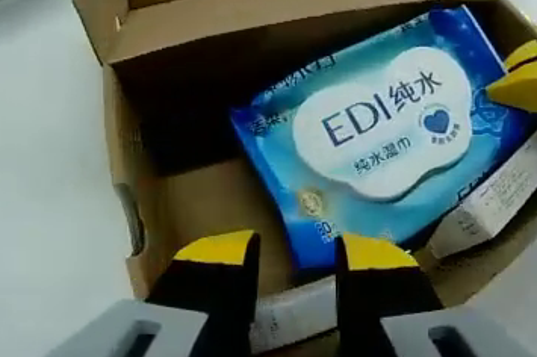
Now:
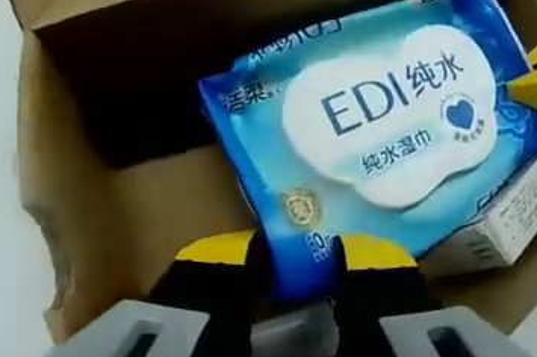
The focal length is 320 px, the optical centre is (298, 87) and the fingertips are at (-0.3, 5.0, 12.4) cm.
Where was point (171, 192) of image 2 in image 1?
[212, 193]
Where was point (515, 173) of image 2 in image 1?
[494, 165]
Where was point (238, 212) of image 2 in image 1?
[263, 206]
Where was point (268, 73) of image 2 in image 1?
[280, 104]
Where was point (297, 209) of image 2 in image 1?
[309, 203]
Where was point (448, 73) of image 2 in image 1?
[426, 88]
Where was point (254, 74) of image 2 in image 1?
[270, 106]
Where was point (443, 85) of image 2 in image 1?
[422, 99]
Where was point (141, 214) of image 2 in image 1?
[188, 209]
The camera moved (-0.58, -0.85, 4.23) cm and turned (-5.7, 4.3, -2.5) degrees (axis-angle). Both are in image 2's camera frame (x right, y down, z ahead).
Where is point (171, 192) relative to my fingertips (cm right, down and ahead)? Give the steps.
Same point in image 1: (212, 193)
Lens distortion: large, but it has little effect on this depth
With the camera's turn undone = (212, 193) rotated by (5.7, -4.3, 2.5) degrees = (185, 156)
Parallax in y = 156 - 192 = -36 px
Pixels from centre = 156 - 87 = 69 px
Depth = (focal length * move down - pixels from centre * move ahead) / parallax = (320 * (-0.85) - 69 * 4.23) / (-36) = (-272 - 291.87) / (-36) = -563.87 / (-36) = 15.7 cm
Right of the camera: about -6.9 cm
Down from the camera: about 5.7 cm
From the fingertips = (right, down, depth) - fingertips = (-6.9, 5.7, 15.7) - (-0.3, 5.0, 12.4) = (-6.6, 0.7, 3.3) cm
Between the fingers? no
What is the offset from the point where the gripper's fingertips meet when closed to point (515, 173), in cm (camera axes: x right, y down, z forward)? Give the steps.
Same point in image 1: (494, 165)
Lens distortion: too large to triangulate
Estimated depth: about 13.0 cm
Right of the camera: about 10.9 cm
Down from the camera: about 4.3 cm
From the fingertips = (right, down, depth) - fingertips = (10.9, 4.3, 13.0) - (-0.3, 5.0, 12.4) = (11.2, -0.7, 0.6) cm
Between the fingers? no
